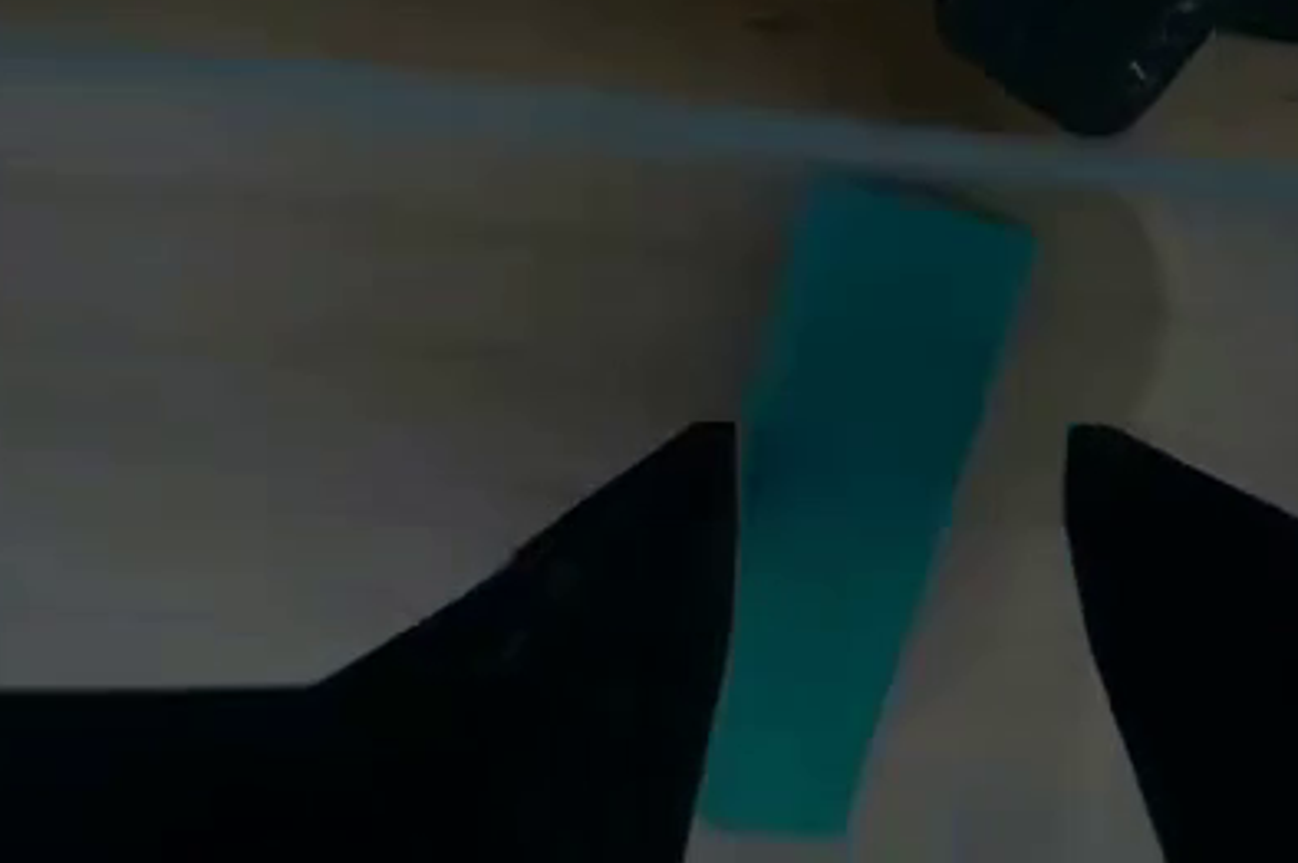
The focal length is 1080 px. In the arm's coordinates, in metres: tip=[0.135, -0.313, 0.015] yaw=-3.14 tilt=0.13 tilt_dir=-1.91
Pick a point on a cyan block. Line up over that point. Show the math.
Cyan block: at (877, 446)
Spot straight below the gripper: (891, 423)
Gap right in the image ≈ -0.002 m
Gap up in the image ≈ -0.003 m
Image right, in the arm's axes = (cos(yaw), sin(yaw)) = (cos(-3.14), sin(-3.14)) = (-1.000, -0.002)
Image up, in the arm's axes = (-sin(yaw), cos(yaw)) = (0.002, -1.000)
Move = gap right · image right + gap up · image up = -0.002 · (-1.000, -0.002) + (-0.003) · (0.002, -1.000) = (0.002, 0.003) m
New position = tip + move = (0.135, -0.313) + (0.002, 0.003) = (0.137, -0.310) m
Length of the move = √(0.002² + 0.003²) = 0.004 m
Lined up before the move (within 0.02 m)? 0.004 < 0.02, so yes
